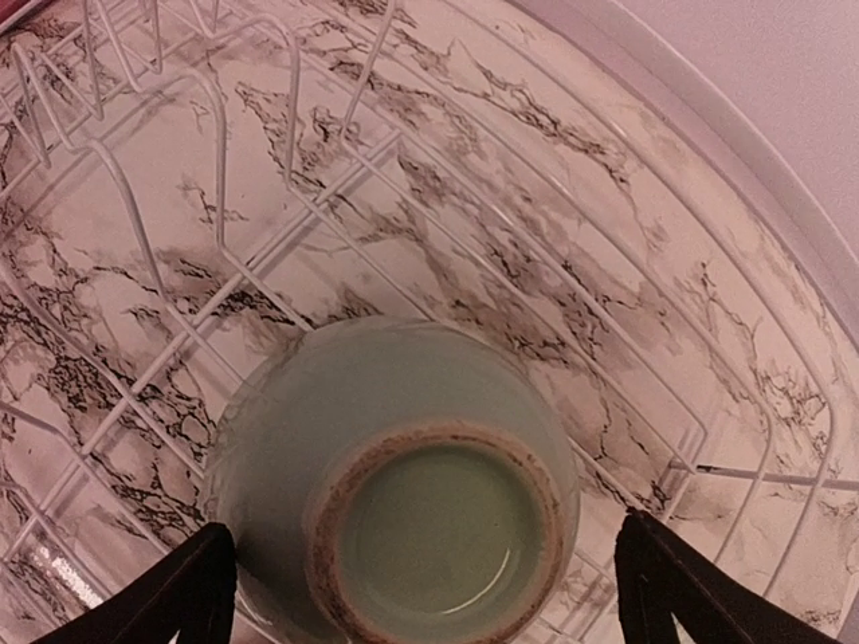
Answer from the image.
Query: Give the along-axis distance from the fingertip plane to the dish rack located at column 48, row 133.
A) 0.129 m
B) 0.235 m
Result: A) 0.129 m
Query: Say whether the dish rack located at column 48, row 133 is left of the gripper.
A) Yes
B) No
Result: A) Yes
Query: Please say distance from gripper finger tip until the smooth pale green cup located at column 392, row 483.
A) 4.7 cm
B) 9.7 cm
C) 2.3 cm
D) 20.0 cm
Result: C) 2.3 cm
